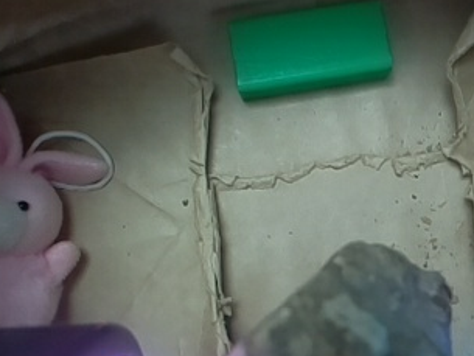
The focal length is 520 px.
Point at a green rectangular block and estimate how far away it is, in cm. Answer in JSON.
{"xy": [316, 47], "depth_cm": 20.7}
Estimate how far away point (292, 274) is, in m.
0.211
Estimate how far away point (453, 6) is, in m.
0.219
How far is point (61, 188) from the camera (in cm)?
21.5
